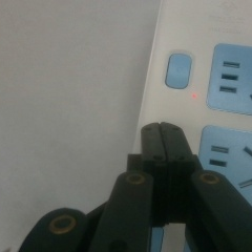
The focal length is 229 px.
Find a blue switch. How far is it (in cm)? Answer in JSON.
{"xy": [180, 69], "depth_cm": 11.4}
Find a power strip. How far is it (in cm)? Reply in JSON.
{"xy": [232, 105], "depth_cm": 10.9}
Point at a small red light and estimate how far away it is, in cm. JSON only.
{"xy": [193, 96], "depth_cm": 11.2}
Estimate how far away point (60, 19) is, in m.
0.156
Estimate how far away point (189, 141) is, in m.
0.109
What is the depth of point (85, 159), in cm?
14.2
